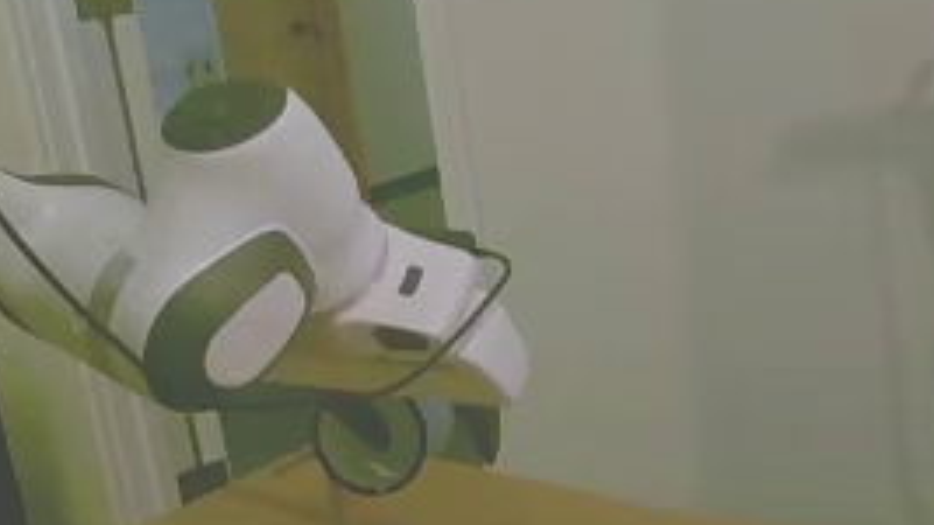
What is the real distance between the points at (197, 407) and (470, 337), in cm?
17.0
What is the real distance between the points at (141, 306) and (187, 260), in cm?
3.2
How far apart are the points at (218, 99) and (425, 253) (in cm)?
16.0
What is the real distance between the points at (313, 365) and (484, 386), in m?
0.125
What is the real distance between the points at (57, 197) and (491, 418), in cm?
32.1
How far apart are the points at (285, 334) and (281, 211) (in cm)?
6.6
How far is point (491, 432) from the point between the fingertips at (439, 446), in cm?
6.0
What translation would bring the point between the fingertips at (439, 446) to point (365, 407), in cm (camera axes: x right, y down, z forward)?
-5.0, -2.9, -1.8
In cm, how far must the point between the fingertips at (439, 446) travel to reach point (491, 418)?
6.8
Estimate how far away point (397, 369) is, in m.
0.868
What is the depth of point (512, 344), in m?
0.848
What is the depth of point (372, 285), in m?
0.801
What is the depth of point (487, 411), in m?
0.920
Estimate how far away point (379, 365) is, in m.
0.871
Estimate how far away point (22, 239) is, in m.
0.745
